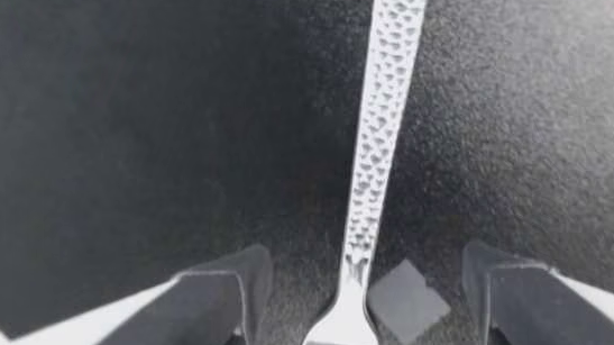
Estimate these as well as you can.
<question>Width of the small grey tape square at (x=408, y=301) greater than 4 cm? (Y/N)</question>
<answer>N</answer>
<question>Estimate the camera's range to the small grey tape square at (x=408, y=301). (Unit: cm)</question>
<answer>around 21.3 cm</answer>
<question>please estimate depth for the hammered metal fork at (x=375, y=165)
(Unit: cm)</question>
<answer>around 20.1 cm</answer>
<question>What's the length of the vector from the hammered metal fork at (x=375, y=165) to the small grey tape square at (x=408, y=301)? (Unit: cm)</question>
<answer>around 4.2 cm</answer>
